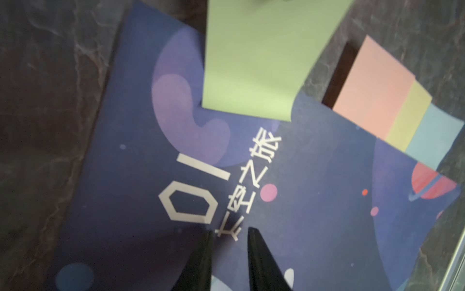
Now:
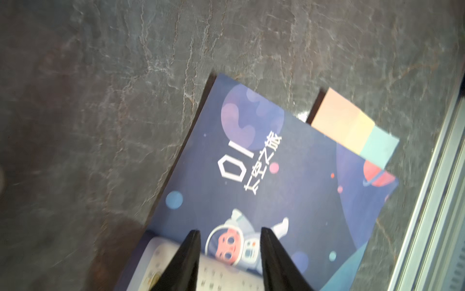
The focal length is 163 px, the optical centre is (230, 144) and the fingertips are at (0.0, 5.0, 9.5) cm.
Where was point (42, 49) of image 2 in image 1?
out of view
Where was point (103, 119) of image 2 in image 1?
out of view
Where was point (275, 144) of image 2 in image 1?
[269, 152]
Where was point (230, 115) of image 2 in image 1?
[174, 100]
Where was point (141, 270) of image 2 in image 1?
out of view
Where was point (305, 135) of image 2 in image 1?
[324, 128]
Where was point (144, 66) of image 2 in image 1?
out of view
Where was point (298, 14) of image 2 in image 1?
out of view
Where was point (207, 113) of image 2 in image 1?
[120, 99]
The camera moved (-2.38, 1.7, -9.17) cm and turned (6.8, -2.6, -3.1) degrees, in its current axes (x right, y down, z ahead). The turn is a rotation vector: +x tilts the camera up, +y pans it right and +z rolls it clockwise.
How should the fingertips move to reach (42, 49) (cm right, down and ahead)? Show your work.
Same point in image 1: out of view, so can't triangulate
Depth by eye ~ 15.8 cm
Right of the camera ~ -18.3 cm
Down from the camera ~ -8.6 cm
Offset = (right, down, depth) - fingertips = (-18.3, -8.6, 15.8) - (0.0, 5.0, 9.5) = (-18.3, -13.6, 6.3) cm
Between the fingers? no
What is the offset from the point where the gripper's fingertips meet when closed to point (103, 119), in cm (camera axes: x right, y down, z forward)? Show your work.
Same point in image 1: out of view, so can't triangulate
Depth by eye ~ 16.8 cm
Right of the camera ~ -13.2 cm
Down from the camera ~ -2.3 cm
Offset = (right, down, depth) - fingertips = (-13.2, -2.3, 16.8) - (0.0, 5.0, 9.5) = (-13.2, -7.3, 7.3) cm
Between the fingers? no
